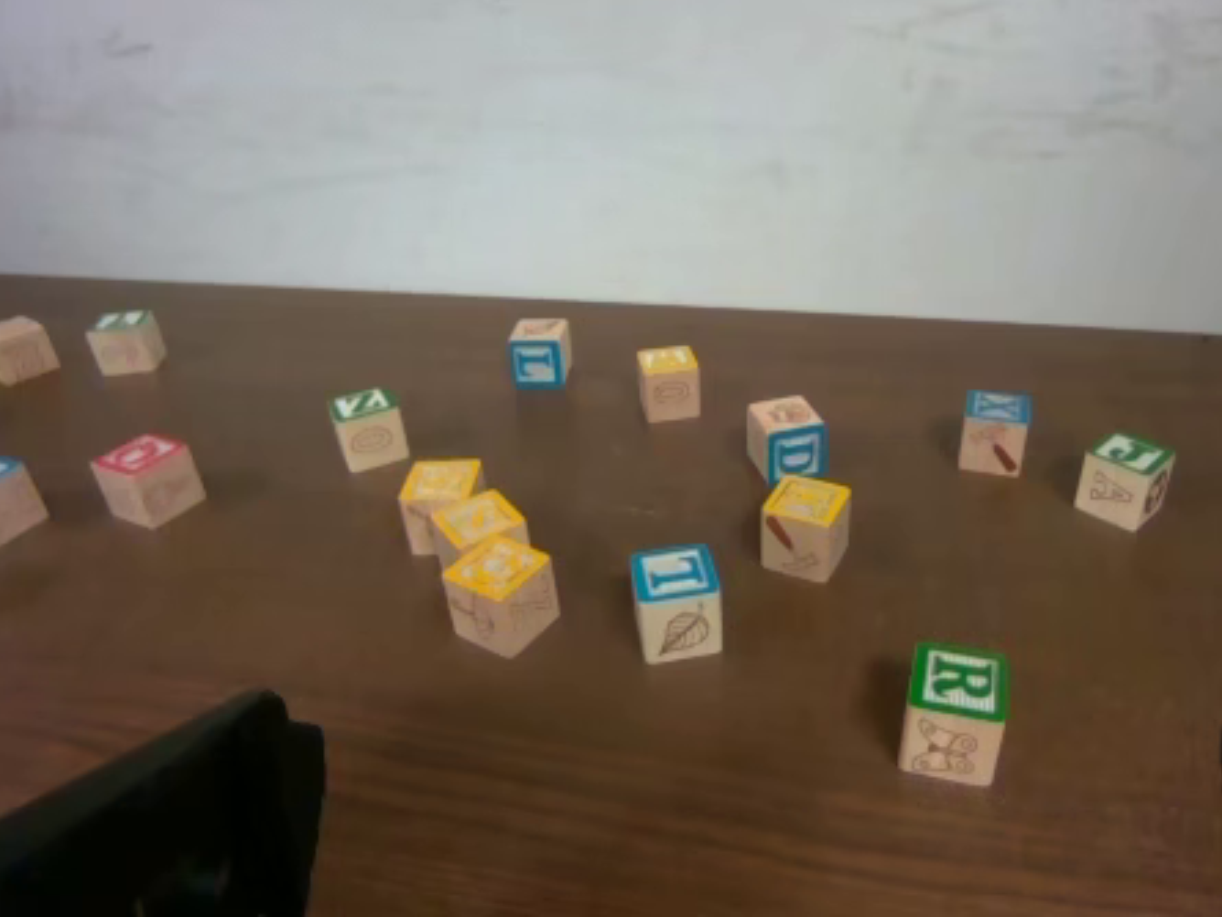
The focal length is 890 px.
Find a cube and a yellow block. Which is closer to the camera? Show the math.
Cube: at (676, 591), depth ≈ 33.4 cm
Yellow block: at (805, 501), depth ≈ 38.3 cm
Depths: 33.4 < 38.3
Closer: cube
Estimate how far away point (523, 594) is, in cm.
34.1
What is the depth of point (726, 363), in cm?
57.3
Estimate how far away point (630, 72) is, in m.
0.582
